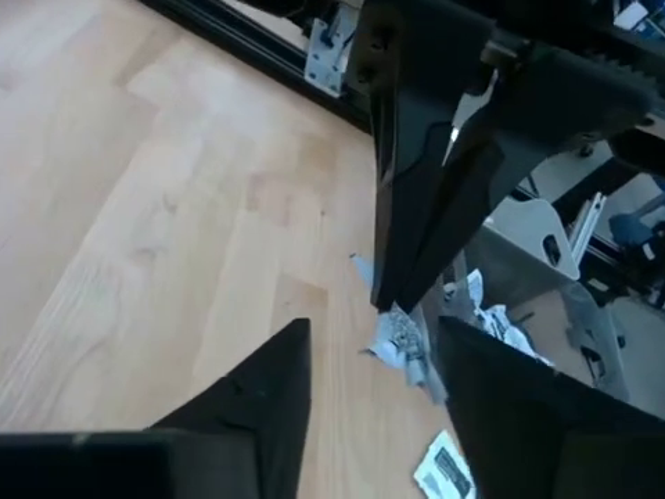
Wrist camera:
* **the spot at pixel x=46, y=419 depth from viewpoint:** 22.5 centimeters
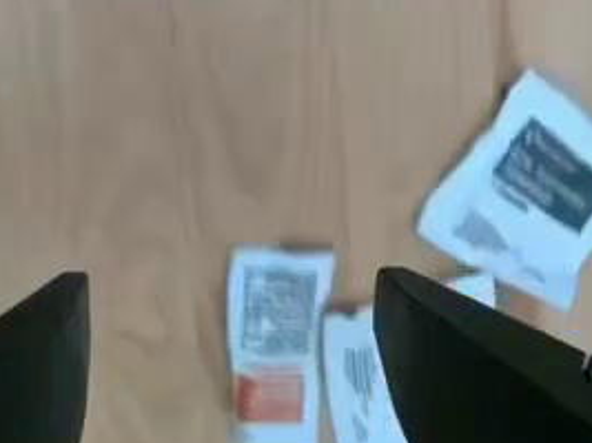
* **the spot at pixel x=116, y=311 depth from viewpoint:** 19.8 centimeters
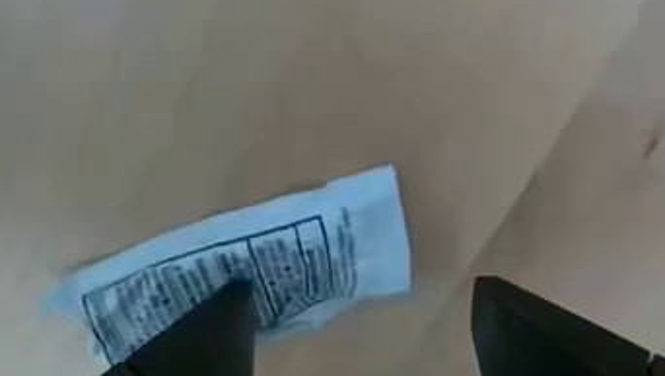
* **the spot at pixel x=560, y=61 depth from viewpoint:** 9.8 centimeters
